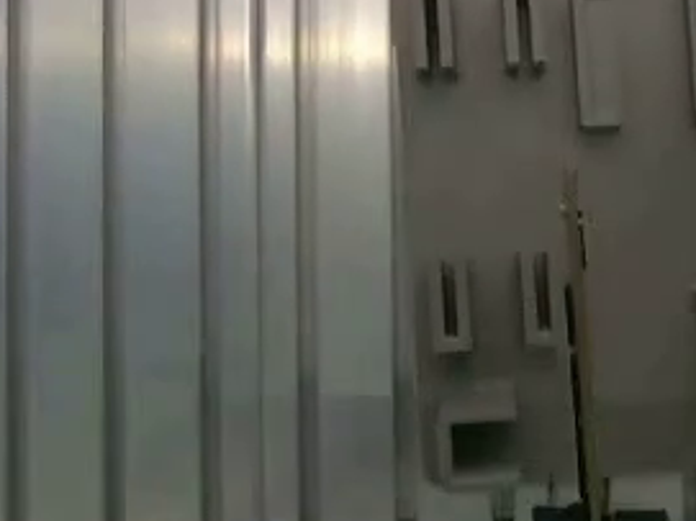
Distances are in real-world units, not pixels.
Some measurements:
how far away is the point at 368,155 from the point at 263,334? 86 millimetres
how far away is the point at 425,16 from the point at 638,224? 120 millimetres
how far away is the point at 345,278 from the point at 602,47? 141 millimetres
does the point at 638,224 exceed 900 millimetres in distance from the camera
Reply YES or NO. NO
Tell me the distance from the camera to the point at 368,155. 425 millimetres
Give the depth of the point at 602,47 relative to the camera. 393 millimetres
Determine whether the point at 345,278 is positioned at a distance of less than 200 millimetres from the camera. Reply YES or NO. NO
